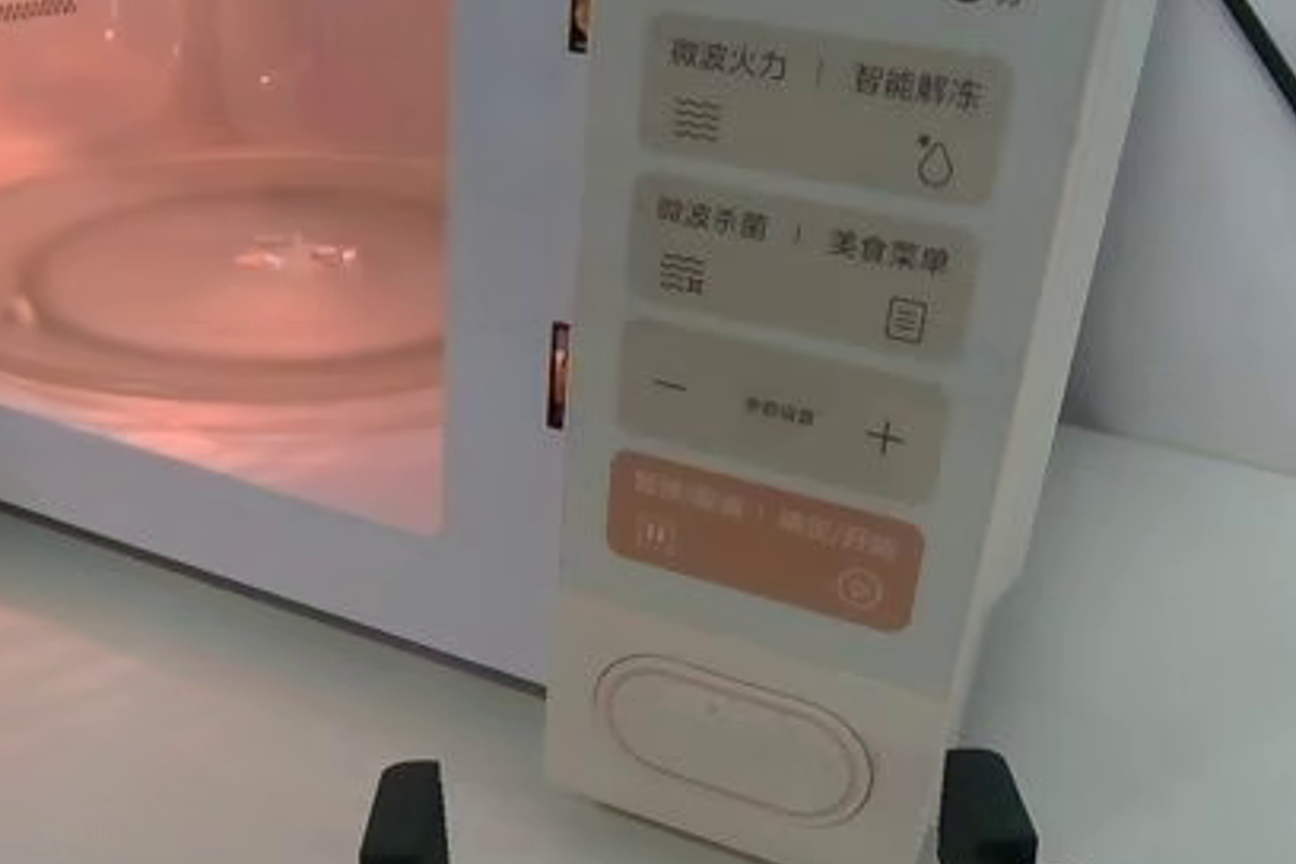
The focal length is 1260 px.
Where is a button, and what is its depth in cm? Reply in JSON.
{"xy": [732, 741], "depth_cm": 25.2}
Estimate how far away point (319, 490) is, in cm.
31.5
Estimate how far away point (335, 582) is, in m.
0.312
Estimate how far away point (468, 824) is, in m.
0.281
